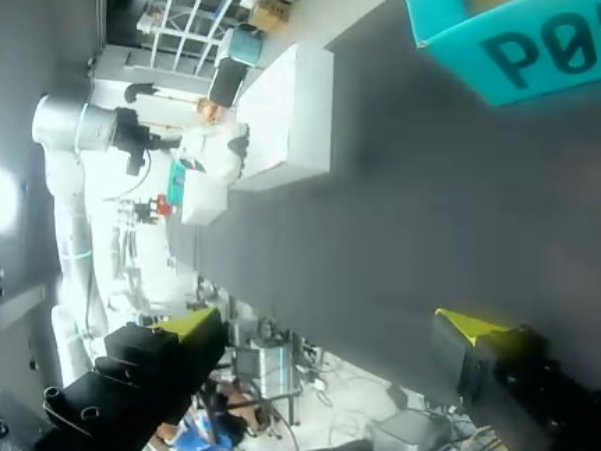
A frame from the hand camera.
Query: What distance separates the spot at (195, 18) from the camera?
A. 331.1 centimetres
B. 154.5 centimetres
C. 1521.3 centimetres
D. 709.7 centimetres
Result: A.
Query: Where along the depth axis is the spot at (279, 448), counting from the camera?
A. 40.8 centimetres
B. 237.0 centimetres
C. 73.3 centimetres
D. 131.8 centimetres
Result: B.
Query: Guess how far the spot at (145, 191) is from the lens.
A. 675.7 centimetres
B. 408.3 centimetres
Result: B.
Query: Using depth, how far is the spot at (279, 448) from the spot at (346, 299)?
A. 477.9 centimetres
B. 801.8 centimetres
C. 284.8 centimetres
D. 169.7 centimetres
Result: C.
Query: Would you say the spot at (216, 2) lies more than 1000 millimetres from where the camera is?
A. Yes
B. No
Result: A.
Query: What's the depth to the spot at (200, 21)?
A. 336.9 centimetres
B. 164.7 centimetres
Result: A.
